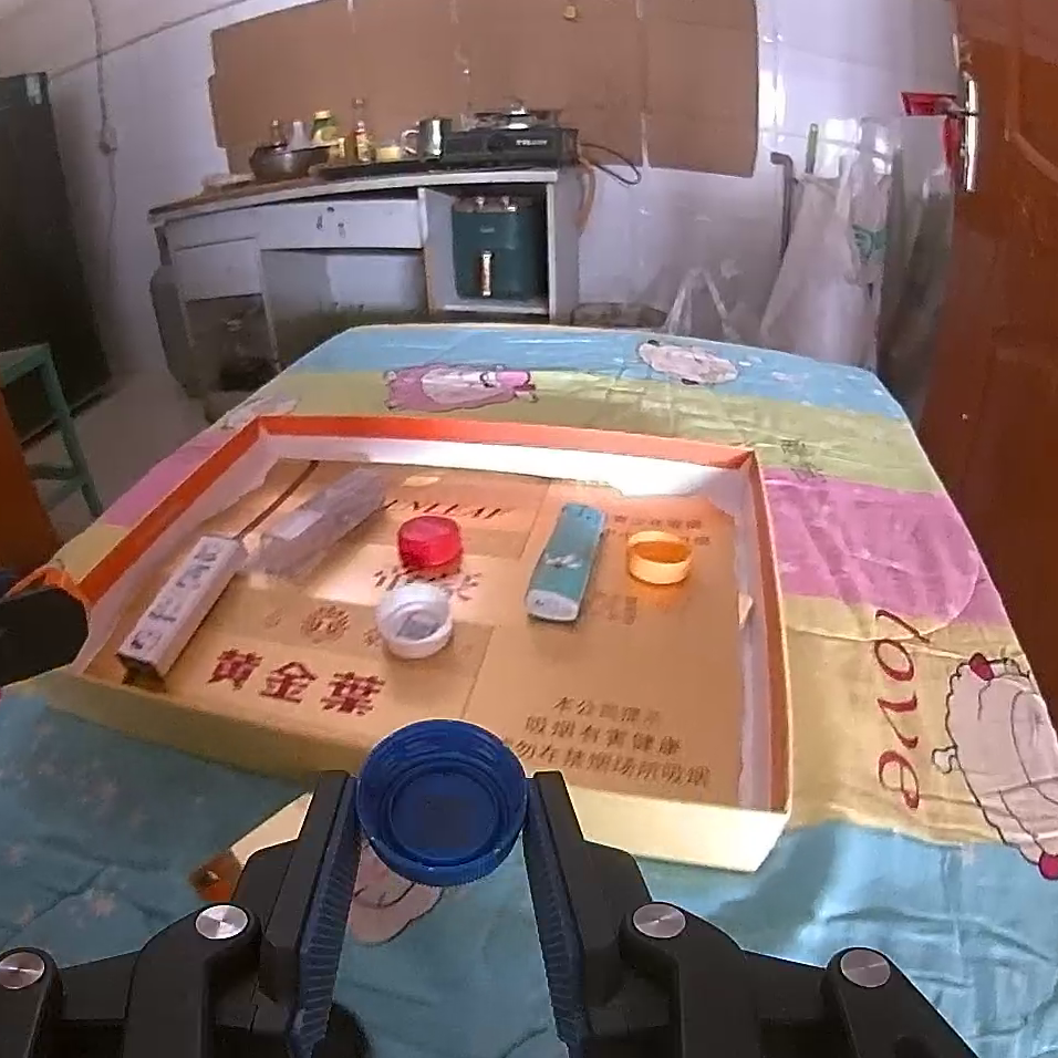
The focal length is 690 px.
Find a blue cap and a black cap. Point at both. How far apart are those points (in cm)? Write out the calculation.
Blue cap: at (442, 813), depth: about 11.7 cm
Black cap: at (339, 1056), depth: about 15.2 cm
Offset in the image plane: about 8.6 cm
Depth offset = 15.2 - 11.7 = 3.5 cm
Total distance = sqrt(offset in the image plane^2 + depth offset^2) = sqrt(8.6^2 + 3.5^2) = 9.3 cm
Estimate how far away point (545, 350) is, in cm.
56.5
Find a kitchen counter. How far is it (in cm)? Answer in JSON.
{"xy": [348, 189], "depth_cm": 147.7}
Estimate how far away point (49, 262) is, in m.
2.106
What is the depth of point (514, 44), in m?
1.503
